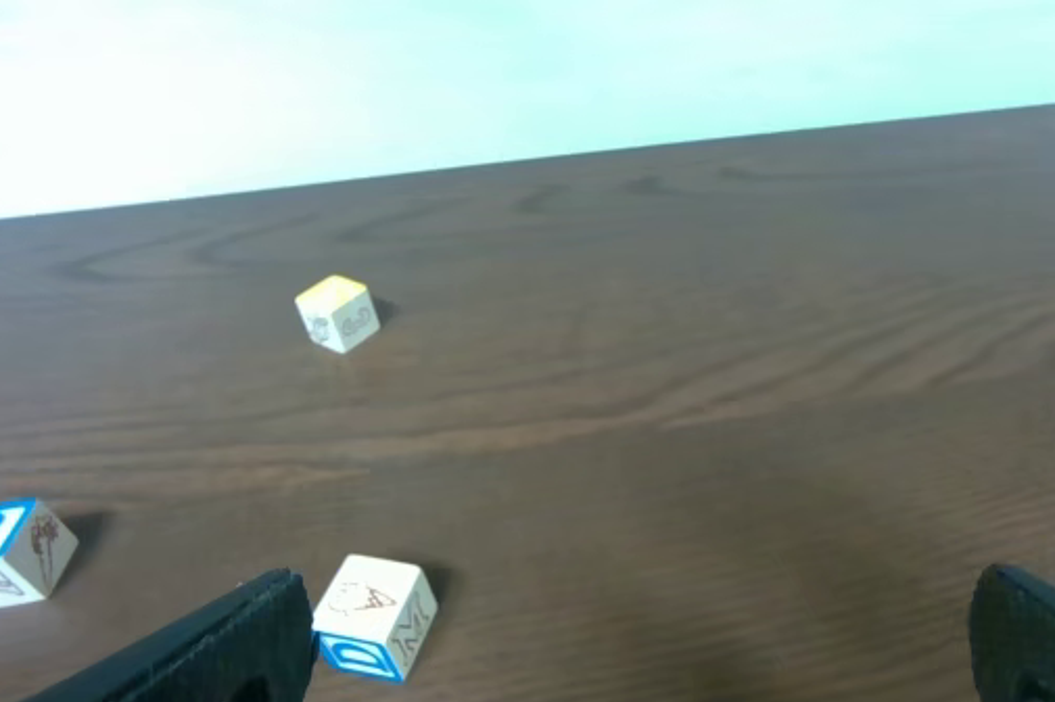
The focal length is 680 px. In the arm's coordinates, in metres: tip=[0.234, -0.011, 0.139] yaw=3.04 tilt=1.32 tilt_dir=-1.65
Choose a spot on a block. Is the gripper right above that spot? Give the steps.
Block: pixel (21, 542)
Where the gripper would land: below the image
Gap right in the image ≈ -0.251 m
Gap up in the image ≈ 0.110 m
Image right, in the arm's axes = (cos(yaw), sin(yaw)) = (cos(3.04), sin(3.04)) = (-0.995, 0.101)
Image up, in the arm's axes = (-sin(yaw), cos(yaw)) = (-0.101, -0.995)
Move = gap right · image right + gap up · image up = -0.251 · (-0.995, 0.101) + 0.110 · (-0.101, -0.995) = (0.239, -0.135) m
Target = tip + move = (0.234, -0.011) + (0.239, -0.135) = (0.473, -0.146) m
Distance to move = √(0.239² + (-0.135)²) = 0.274 m
Lined up (within 0.02 m)? 0.274 ≥ 0.02, so no
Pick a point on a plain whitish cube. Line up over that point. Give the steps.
Plain whitish cube: pixel (337, 312)
Where the gripper would land: below the image
Gap right in the image ≈ -0.177 m
Gap up in the image ≈ 0.262 m
Image right, in the arm's axes = (cos(yaw), sin(yaw)) = (cos(3.04), sin(3.04)) = (-0.995, 0.101)
Image up, in the arm's axes = (-sin(yaw), cos(yaw)) = (-0.101, -0.995)
Move = gap right · image right + gap up · image up = -0.177 · (-0.995, 0.101) + 0.262 · (-0.101, -0.995) = (0.150, -0.279) m
Target = tip + move = (0.234, -0.011) + (0.150, -0.279) = (0.384, -0.290) m
Distance to move = √(0.150² + (-0.279)²) = 0.317 m
Lined up to begin with (within 0.02 m)? 0.317 ≥ 0.02, so no
